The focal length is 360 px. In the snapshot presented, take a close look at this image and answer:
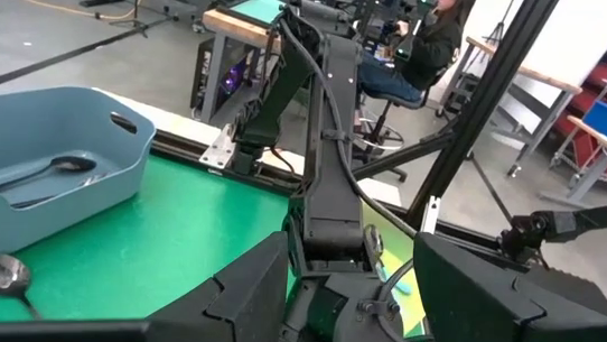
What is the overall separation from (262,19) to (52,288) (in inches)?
71.93

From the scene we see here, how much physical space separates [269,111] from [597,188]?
4.395m

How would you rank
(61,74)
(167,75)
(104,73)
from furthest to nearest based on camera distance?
(167,75), (104,73), (61,74)

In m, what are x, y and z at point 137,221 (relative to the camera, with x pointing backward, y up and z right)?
(-0.548, -0.076, -0.248)

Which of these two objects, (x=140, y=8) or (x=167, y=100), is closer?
(x=167, y=100)

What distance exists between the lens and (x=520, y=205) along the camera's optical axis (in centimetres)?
299.3

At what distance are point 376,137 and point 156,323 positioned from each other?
2.745 meters

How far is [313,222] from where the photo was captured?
32.7cm

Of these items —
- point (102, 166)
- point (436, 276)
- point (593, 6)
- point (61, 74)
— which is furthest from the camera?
point (593, 6)

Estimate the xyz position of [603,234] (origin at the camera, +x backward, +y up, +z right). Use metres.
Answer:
(-3.034, -0.561, 2.642)

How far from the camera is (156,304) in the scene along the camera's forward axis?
0.445 metres

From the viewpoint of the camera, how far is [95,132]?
0.622 metres

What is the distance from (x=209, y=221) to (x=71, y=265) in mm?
199

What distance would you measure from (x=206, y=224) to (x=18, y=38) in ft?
9.928

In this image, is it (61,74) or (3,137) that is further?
(61,74)

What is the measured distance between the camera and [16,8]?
10.322 ft

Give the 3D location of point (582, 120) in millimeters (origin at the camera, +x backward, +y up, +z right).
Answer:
(-3126, 452, 2499)

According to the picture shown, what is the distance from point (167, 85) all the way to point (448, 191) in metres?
2.317

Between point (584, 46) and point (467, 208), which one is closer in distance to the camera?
point (467, 208)

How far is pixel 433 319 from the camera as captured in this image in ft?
0.291

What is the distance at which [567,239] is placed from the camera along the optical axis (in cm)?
68.1

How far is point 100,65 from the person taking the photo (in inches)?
106.68

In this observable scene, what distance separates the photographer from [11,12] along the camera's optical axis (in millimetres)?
3034
